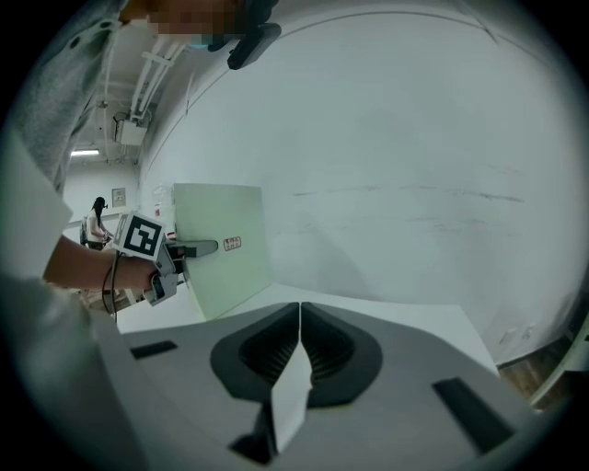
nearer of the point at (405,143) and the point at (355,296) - The point at (405,143)
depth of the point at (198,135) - 79.5 cm
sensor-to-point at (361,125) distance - 38.4 cm
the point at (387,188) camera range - 39.7 cm
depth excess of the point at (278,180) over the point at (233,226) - 22.9 cm
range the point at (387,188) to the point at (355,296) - 42.5 cm
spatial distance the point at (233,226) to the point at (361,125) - 53.1 cm
